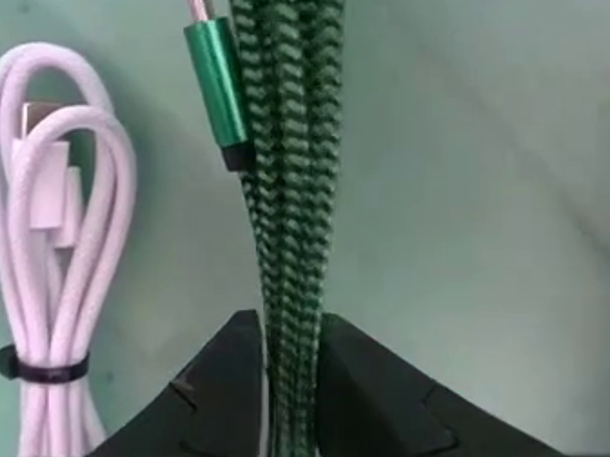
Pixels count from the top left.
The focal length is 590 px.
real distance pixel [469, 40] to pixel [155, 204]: 7.0 cm
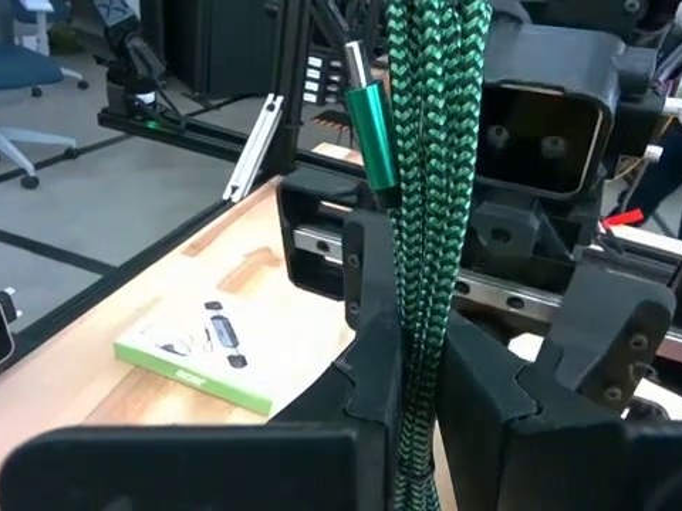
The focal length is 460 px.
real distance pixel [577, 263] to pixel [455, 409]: 9.9 cm
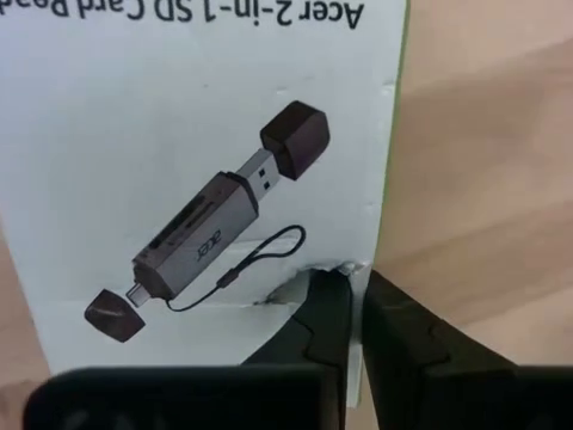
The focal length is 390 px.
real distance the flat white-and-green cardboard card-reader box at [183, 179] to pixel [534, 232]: 9.9 cm
